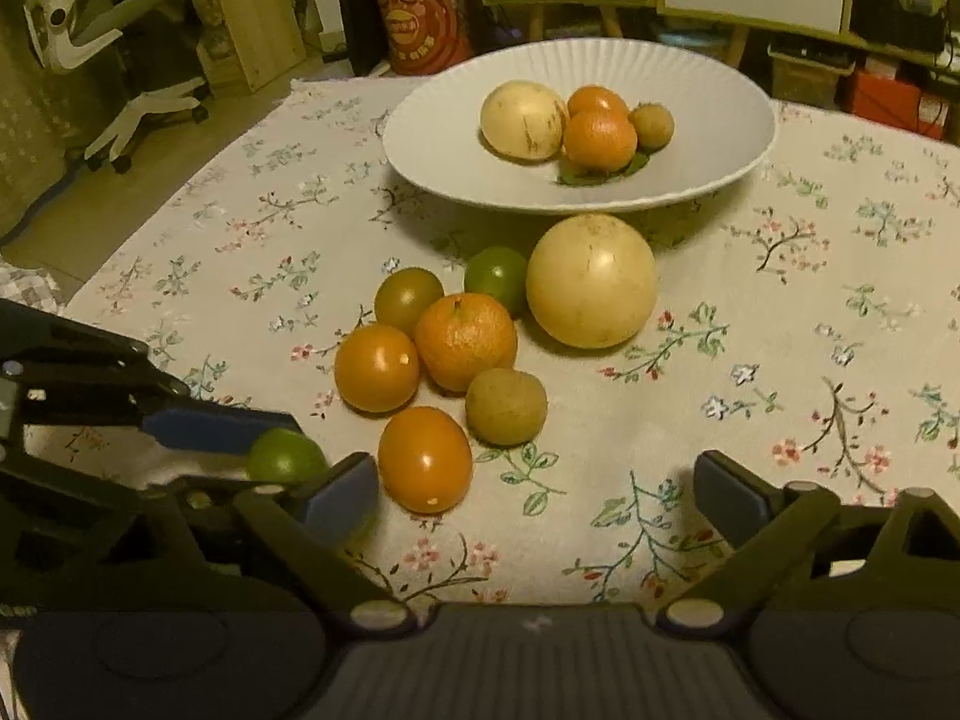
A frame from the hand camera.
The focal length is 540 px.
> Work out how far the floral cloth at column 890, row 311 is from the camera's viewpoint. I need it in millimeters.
196 millimeters.
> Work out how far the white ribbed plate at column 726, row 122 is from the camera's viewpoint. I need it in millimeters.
264 millimeters.
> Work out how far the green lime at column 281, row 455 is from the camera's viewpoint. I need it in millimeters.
157 millimeters.
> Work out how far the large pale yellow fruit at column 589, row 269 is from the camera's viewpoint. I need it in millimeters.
185 millimeters.
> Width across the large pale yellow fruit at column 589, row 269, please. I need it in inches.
1.9 inches.
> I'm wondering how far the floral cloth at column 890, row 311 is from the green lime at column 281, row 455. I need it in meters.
0.245 meters.
